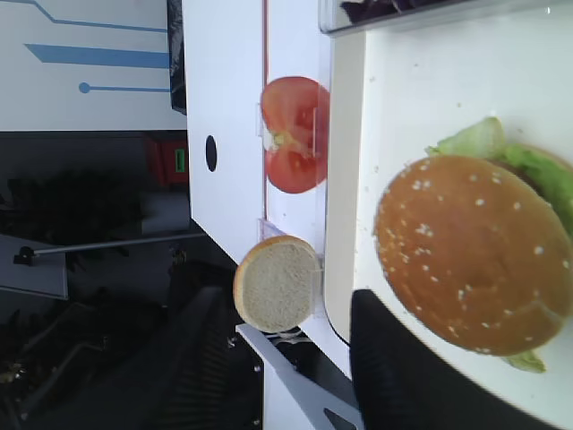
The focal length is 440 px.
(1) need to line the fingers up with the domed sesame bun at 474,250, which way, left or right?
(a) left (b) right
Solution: b
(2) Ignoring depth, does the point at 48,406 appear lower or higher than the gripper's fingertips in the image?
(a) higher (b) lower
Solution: b
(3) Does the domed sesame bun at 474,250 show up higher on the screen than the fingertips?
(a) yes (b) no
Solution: a
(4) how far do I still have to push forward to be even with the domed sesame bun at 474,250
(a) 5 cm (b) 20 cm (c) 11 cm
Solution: a
